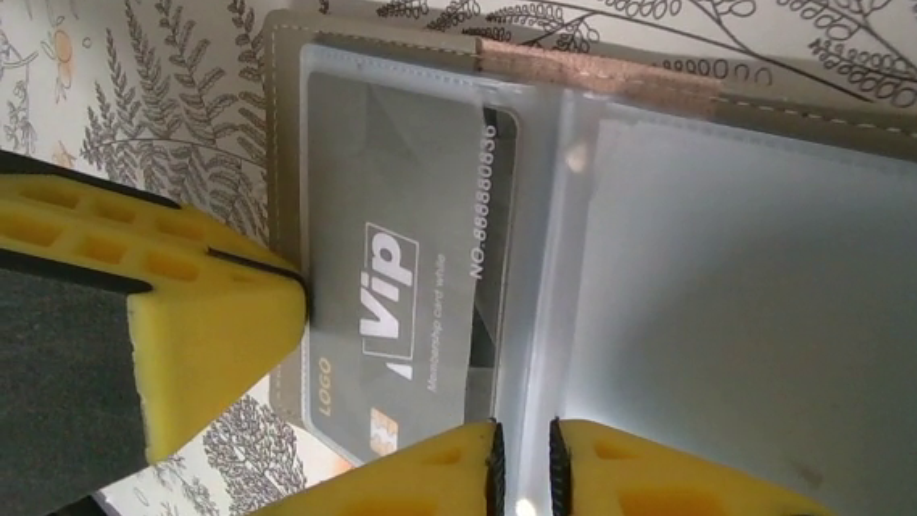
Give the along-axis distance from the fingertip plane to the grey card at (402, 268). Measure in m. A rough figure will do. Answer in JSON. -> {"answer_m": 0.04}
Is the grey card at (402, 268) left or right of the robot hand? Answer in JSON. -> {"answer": "left"}
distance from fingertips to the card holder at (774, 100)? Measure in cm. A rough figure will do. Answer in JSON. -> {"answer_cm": 6}
